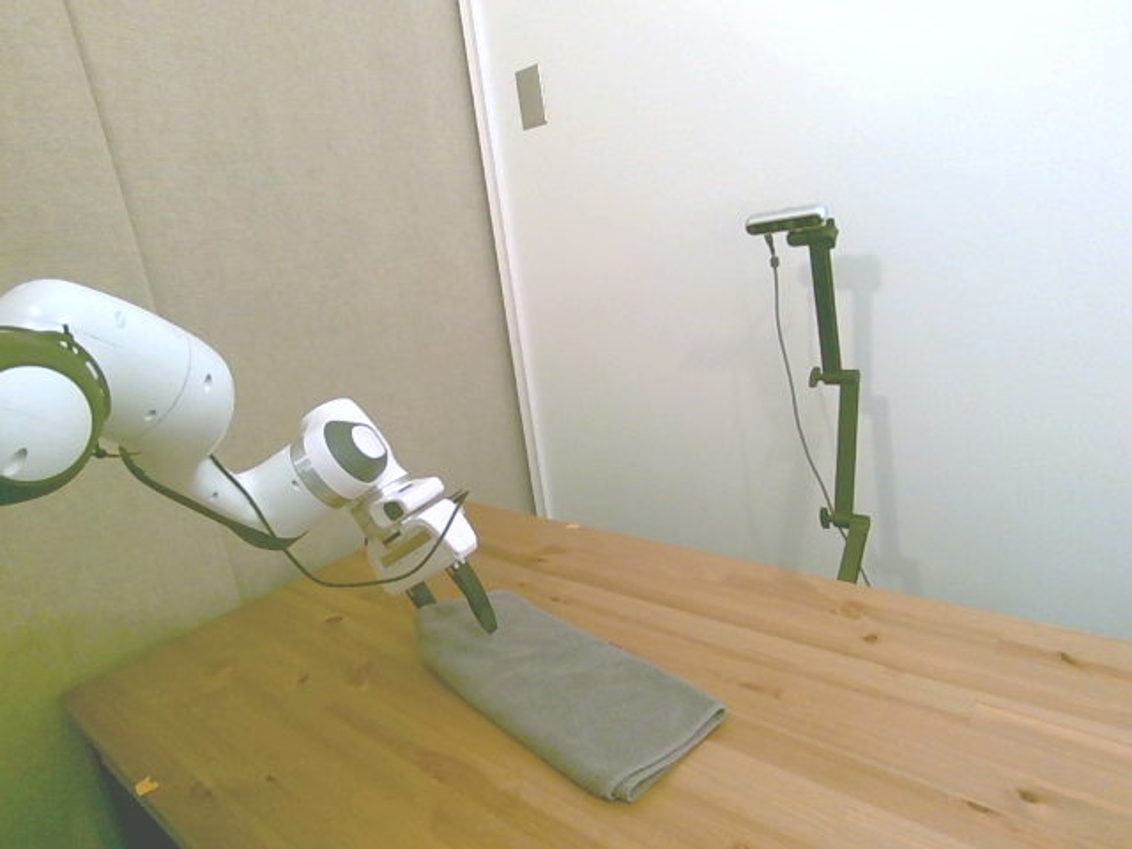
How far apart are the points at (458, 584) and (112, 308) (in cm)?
48.4
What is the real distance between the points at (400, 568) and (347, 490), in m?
0.17
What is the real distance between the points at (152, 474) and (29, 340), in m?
0.23
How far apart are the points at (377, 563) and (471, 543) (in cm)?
17.9
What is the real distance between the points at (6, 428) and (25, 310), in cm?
13.6
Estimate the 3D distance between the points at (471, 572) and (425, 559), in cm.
5.9
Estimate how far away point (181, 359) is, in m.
0.57
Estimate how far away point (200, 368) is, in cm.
58.2
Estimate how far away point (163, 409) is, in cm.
55.9
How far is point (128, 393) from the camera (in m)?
0.53
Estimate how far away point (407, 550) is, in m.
0.89
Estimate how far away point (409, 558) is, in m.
0.89
